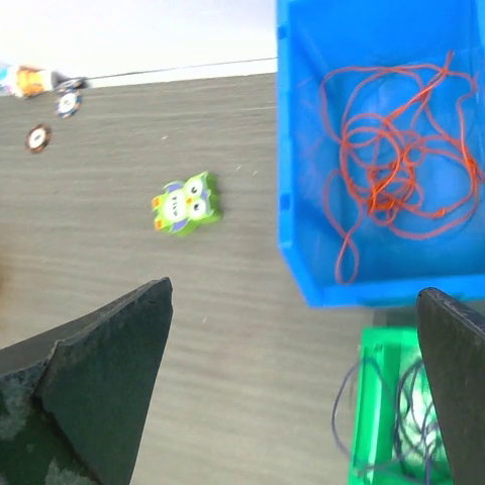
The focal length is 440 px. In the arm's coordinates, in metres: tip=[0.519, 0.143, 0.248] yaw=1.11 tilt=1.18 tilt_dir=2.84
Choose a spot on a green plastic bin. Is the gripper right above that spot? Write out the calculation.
Green plastic bin: at (388, 344)
Where the gripper would land: (384, 329)
Gap right in the picture ~ 0.001 m
Gap up in the picture ~ -0.008 m
Picture right, in the arm's axes = (cos(yaw), sin(yaw)) = (cos(1.11), sin(1.11)) = (0.445, 0.896)
Picture up, in the arm's axes = (-sin(yaw), cos(yaw)) = (-0.896, 0.445)
Move = gap right * picture right + gap up * picture up = 0.001 * (0.445, 0.896) + (-0.008) * (-0.896, 0.445) = (0.008, -0.003) m
Target = tip + move = (0.519, 0.143) + (0.008, -0.003) = (0.527, 0.140) m
Distance to move = sqrt(0.008**2 + (-0.003)**2) = 0.009 m
Lined up (within 0.02 m)? 0.009 < 0.02, so yes
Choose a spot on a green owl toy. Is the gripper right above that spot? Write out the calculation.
Green owl toy: at (186, 207)
Where the gripper would land: (384, 329)
Gap right in the picture ~ -0.200 m
Gap up in the picture ~ 0.127 m
Picture right, in the arm's axes = (cos(yaw), sin(yaw)) = (cos(1.11), sin(1.11)) = (0.445, 0.896)
Picture up, in the arm's axes = (-sin(yaw), cos(yaw)) = (-0.896, 0.445)
Move = gap right * picture right + gap up * picture up = -0.200 * (0.445, 0.896) + 0.127 * (-0.896, 0.445) = (-0.203, -0.123) m
Target = tip + move = (0.519, 0.143) + (-0.203, -0.123) = (0.316, 0.020) m
Distance to move = sqrt((-0.203)**2 + (-0.123)**2) = 0.237 m
Lined up (within 0.02 m)? 0.237 >= 0.02, so no
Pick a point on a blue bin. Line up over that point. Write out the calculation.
Blue bin: at (344, 32)
Where the gripper would land: (384, 329)
Gap right in the picture ~ -0.020 m
Gap up in the picture ~ 0.243 m
Picture right, in the arm's axes = (cos(yaw), sin(yaw)) = (cos(1.11), sin(1.11)) = (0.445, 0.896)
Picture up, in the arm's axes = (-sin(yaw), cos(yaw)) = (-0.896, 0.445)
Move = gap right * picture right + gap up * picture up = -0.020 * (0.445, 0.896) + 0.243 * (-0.896, 0.445) = (-0.227, 0.090) m
Target = tip + move = (0.519, 0.143) + (-0.227, 0.090) = (0.292, 0.233) m
Distance to move = sqrt((-0.227)**2 + 0.090**2) = 0.244 m
Already lined up (within 0.02 m)? 0.244 >= 0.02, so no
